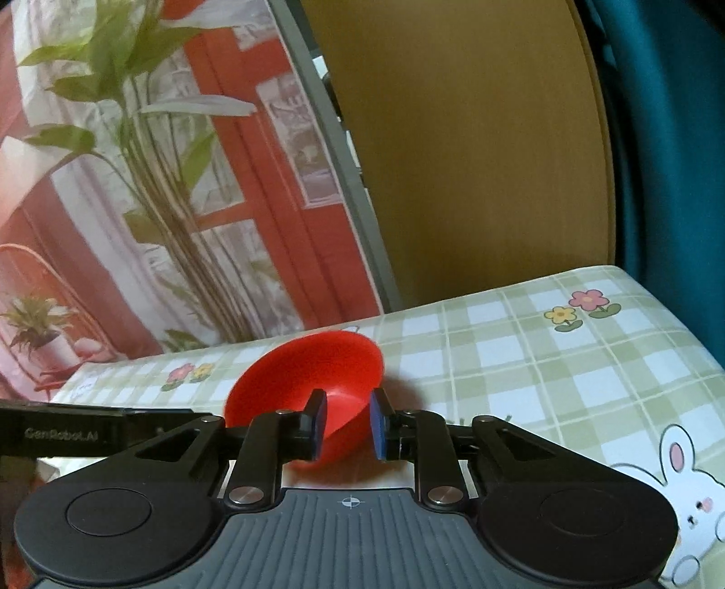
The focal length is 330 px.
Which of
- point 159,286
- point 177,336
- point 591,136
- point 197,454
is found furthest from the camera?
point 177,336

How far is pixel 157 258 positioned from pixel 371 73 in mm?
356

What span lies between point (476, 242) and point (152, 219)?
0.400 m

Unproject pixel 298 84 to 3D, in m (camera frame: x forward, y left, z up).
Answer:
(0.274, 0.048, 0.229)

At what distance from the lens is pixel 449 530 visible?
0.048 m

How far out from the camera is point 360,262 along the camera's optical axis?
37.3 cm

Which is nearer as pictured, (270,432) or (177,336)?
(270,432)

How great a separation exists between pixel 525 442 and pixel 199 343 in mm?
515

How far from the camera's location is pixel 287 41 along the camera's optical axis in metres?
0.251

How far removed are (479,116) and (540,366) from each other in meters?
0.244

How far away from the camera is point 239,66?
10.46 inches

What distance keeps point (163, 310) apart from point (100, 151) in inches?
10.19

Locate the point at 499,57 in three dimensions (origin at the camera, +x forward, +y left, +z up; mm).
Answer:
(235, -149, 256)

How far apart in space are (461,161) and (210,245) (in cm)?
30.8

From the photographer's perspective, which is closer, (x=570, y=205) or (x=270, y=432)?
(x=270, y=432)

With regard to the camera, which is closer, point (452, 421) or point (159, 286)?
point (452, 421)

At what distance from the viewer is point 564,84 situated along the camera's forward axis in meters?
0.229

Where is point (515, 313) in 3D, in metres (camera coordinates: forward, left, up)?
(0.292, -0.158, 0.004)

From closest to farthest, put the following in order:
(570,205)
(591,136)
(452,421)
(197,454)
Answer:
(197,454) < (452,421) < (591,136) < (570,205)

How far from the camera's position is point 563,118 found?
0.251 meters

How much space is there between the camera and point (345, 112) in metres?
0.300

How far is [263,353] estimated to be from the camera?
379 millimetres

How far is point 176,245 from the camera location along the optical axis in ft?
1.307
